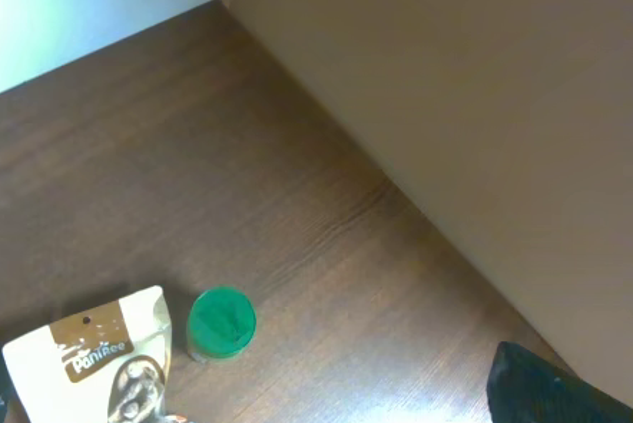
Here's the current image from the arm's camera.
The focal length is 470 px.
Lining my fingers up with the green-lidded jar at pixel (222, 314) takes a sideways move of 31 mm to the left.
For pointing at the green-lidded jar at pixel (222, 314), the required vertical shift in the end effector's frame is down.
